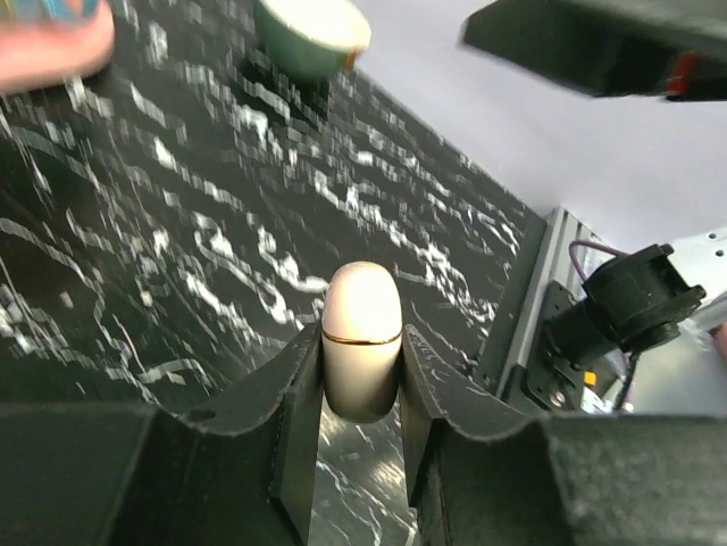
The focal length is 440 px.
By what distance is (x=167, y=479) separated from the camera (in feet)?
0.120

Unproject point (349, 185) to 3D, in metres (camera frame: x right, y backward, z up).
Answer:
(-0.018, -0.507, 0.104)

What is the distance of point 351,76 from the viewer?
65.6 cm

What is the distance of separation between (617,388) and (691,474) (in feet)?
1.921

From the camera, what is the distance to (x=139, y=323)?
1.009ft

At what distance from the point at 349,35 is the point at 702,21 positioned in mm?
558

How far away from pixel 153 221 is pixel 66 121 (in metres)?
0.121

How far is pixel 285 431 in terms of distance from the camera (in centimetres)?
7.2

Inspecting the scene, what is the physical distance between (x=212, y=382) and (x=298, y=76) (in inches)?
16.75

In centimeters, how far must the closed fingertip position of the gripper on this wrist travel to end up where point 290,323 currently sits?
22.5

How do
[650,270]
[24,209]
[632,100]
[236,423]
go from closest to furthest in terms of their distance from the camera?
[236,423] < [24,209] < [650,270] < [632,100]

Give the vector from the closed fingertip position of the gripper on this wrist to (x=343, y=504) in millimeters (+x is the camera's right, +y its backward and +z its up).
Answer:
(-13, -154, -137)

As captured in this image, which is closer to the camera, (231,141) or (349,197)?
(231,141)

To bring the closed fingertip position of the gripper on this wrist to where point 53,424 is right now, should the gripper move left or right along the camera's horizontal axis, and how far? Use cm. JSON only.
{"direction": "left", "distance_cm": 2.2}

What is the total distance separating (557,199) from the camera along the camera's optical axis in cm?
73.4

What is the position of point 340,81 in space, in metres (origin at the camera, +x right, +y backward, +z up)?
(-0.036, -0.635, 0.281)

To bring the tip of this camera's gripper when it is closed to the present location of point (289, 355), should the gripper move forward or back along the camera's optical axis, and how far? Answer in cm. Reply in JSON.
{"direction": "back", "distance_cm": 3.9}

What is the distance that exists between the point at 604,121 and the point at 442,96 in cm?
24.4

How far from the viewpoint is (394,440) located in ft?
1.148

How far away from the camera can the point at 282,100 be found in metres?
0.539

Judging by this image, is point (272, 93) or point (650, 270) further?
point (272, 93)

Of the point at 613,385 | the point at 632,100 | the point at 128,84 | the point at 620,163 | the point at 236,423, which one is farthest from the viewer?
the point at 620,163

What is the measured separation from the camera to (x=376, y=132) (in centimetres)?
59.9

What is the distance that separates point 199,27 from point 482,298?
476mm

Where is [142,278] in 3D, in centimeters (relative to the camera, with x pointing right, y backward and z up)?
(-16.6, -32.8, -0.1)

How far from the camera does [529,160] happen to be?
71.4 cm

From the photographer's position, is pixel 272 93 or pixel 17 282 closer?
pixel 17 282
